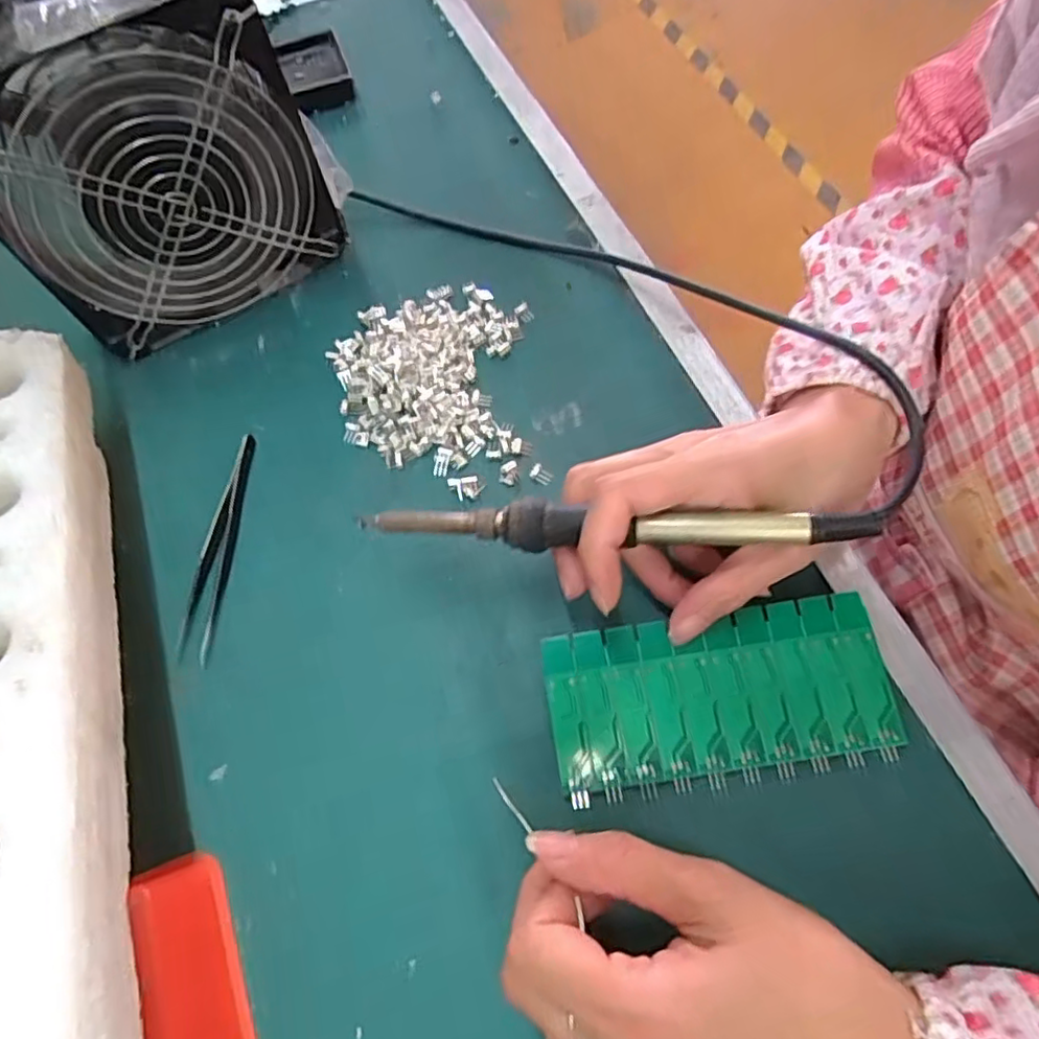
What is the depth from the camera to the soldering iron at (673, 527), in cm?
26.2
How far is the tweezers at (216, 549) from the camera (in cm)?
32.1
